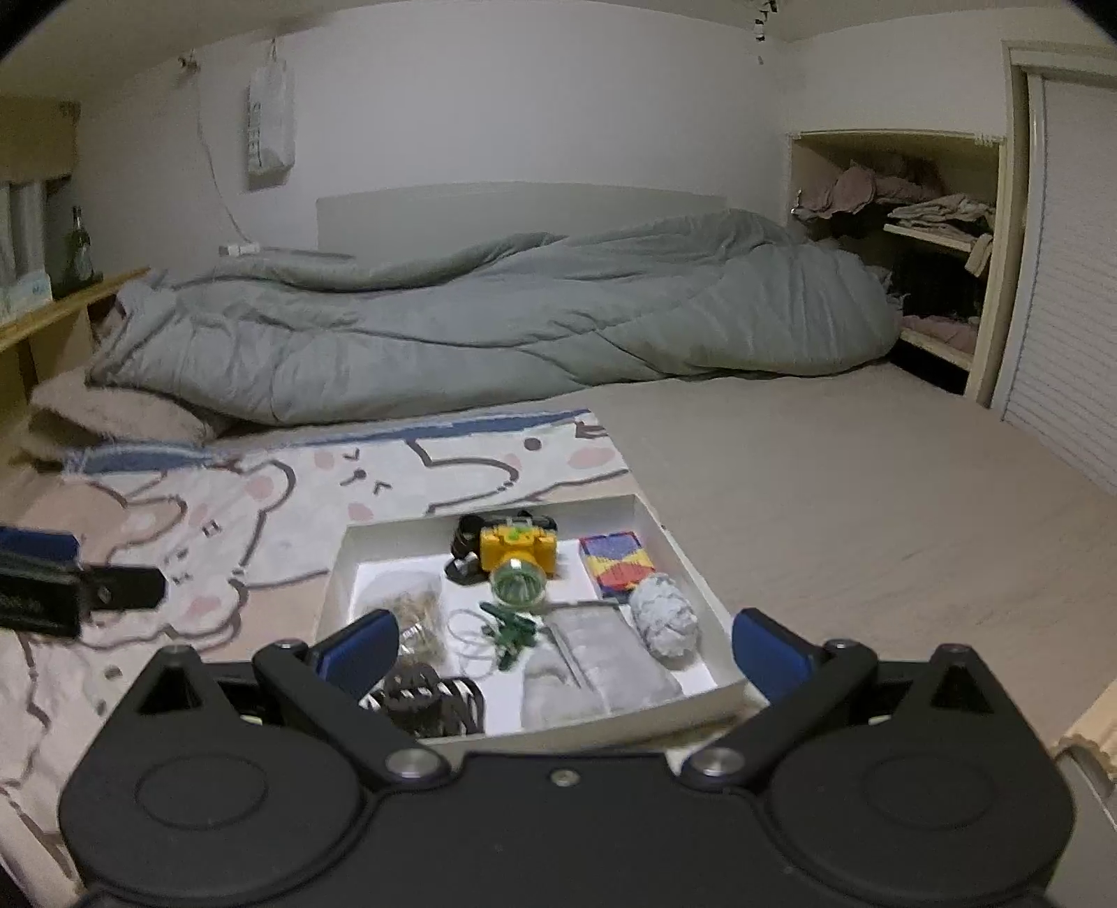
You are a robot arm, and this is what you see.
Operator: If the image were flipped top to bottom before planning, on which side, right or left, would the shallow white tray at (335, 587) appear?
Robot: Left
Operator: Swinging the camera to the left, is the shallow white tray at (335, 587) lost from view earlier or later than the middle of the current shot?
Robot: Later
